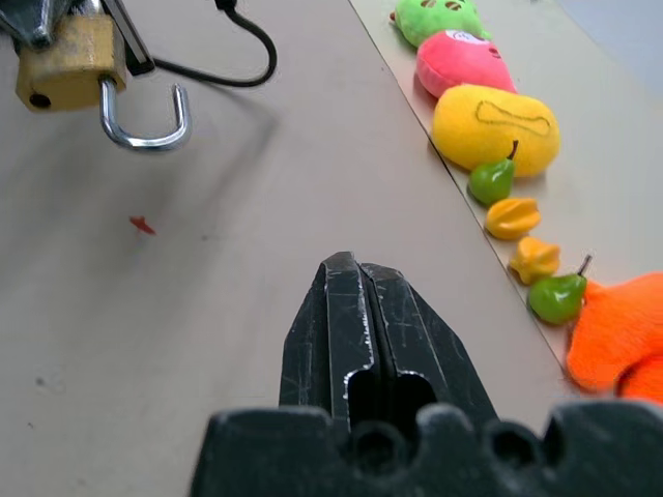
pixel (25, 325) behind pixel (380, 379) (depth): 109 millimetres
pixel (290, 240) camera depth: 235 millimetres
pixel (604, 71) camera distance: 492 millimetres
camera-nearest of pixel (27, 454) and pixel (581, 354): pixel (27, 454)
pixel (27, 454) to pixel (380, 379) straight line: 155 millimetres
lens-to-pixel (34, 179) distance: 212 millimetres
